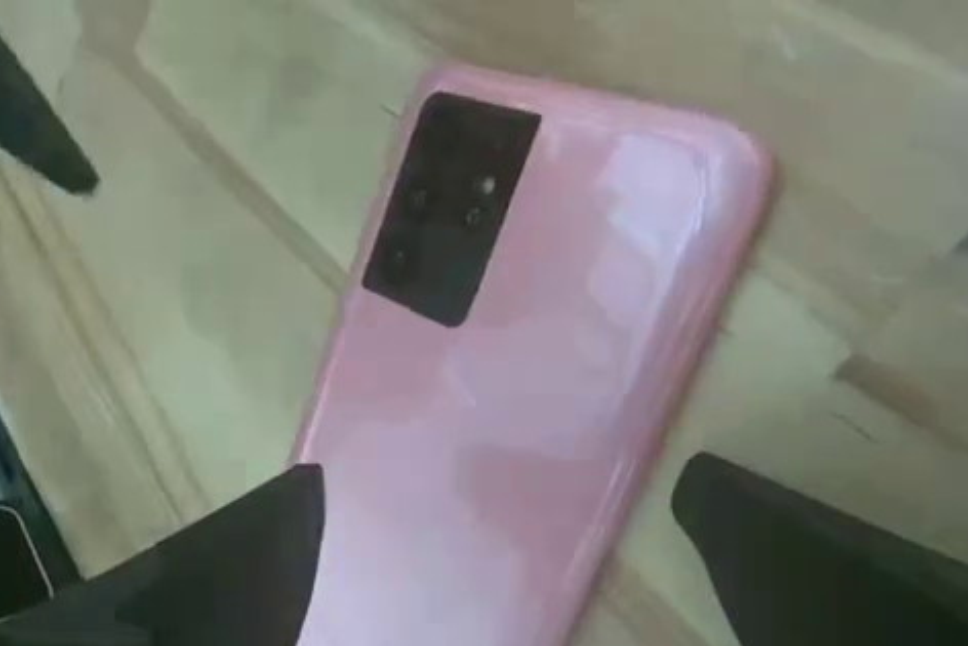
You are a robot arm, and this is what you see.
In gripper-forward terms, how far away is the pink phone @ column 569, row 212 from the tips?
1.6 cm
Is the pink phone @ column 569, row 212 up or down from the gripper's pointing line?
up
